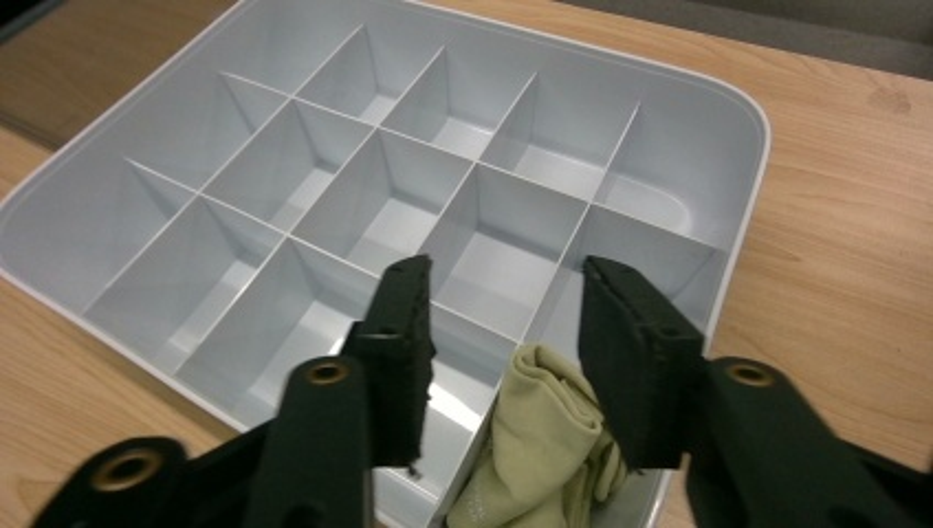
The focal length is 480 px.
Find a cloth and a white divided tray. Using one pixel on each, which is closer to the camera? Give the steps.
Cloth: at (549, 467), depth: about 17.8 cm
White divided tray: at (357, 135), depth: about 27.8 cm
Depths: 17.8 < 27.8
Answer: cloth
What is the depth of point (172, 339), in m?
0.268
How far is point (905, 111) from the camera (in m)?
0.312
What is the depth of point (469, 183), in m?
0.246
